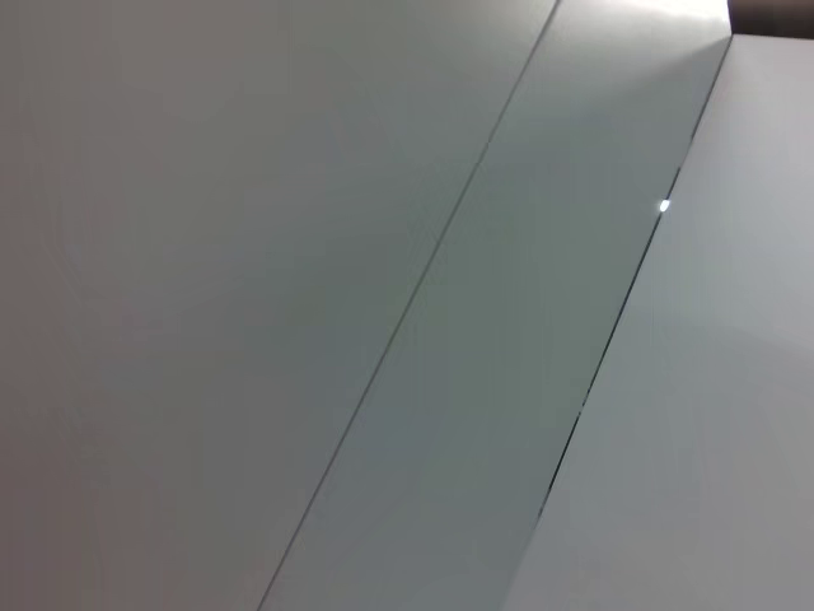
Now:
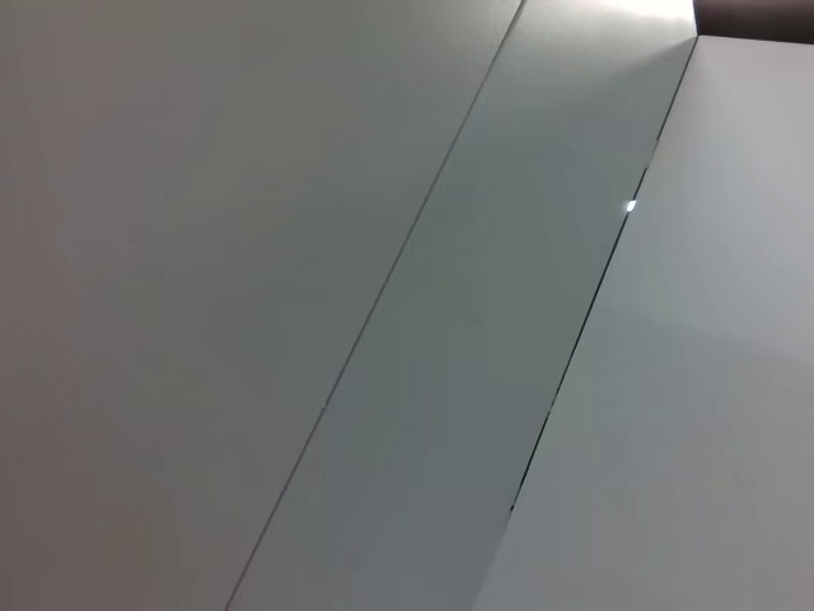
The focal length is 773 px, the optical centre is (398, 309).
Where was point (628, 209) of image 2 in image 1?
[662, 209]
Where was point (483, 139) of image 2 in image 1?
[516, 141]
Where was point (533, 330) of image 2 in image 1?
[563, 331]
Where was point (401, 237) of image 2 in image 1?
[433, 239]
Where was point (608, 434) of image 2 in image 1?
[638, 436]
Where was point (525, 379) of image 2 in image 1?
[555, 380]
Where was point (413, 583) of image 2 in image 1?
[443, 581]
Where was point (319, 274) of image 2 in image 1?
[353, 275]
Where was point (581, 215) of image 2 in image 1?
[613, 216]
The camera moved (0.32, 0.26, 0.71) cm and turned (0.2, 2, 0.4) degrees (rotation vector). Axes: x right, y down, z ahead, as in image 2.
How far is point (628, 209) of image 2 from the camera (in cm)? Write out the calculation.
In image 1: (662, 209)
Lens distortion: small
Without the rotation = (662, 209) rotated by (-0.2, -2, -0.4) degrees = (631, 211)
Parallax in x = 631 - 628 = 3 px, too small to triangulate
Depth ≈ 90.8 cm
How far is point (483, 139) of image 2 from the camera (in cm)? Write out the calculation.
In image 1: (516, 141)
Lens distortion: small
Without the rotation = (516, 141) rotated by (-0.2, -2, -0.4) degrees = (487, 144)
Parallax in y = 144 - 139 = 5 px, too small to triangulate
Depth ≈ 62.9 cm
